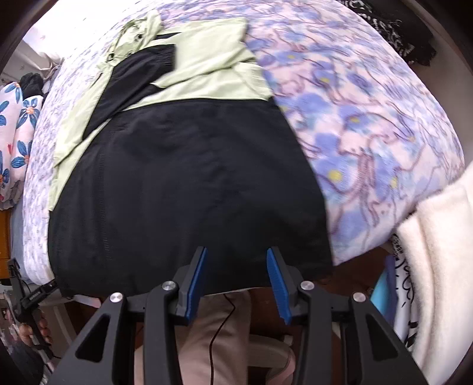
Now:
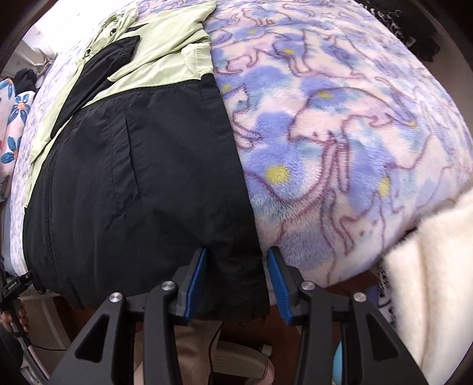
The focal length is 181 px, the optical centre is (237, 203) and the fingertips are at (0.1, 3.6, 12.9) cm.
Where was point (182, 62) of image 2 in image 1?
[239, 80]
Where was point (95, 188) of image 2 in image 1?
[174, 186]
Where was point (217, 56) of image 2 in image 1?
[267, 78]
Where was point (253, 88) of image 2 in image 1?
[306, 112]
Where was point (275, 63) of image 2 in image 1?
[317, 91]
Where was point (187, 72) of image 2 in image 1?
[251, 91]
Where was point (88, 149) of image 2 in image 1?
[151, 151]
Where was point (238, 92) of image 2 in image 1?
[294, 113]
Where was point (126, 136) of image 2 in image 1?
[203, 142]
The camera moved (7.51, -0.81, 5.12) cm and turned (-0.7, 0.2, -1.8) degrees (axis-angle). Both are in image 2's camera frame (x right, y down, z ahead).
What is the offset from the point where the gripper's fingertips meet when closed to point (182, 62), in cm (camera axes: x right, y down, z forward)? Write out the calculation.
In image 1: (239, 80)
Lens distortion: too large to triangulate
Depth by eye ~ 16.0 cm
Right of the camera ~ -6.6 cm
Down from the camera ~ -16.9 cm
From the fingertips = (right, down, depth) - fingertips = (-6.6, -16.9, 16.0) - (0.1, 3.6, 12.9) = (-6.7, -20.5, 3.1) cm
Between the fingers? no
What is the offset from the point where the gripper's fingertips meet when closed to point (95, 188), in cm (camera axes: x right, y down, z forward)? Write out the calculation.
In image 1: (174, 186)
Lens distortion: too large to triangulate
Depth by eye ~ 14.3 cm
Right of the camera ~ -14.5 cm
Down from the camera ~ -1.6 cm
From the fingertips = (right, down, depth) - fingertips = (-14.5, -1.6, 14.3) - (0.1, 3.6, 12.9) = (-14.6, -5.2, 1.4) cm
Between the fingers? no
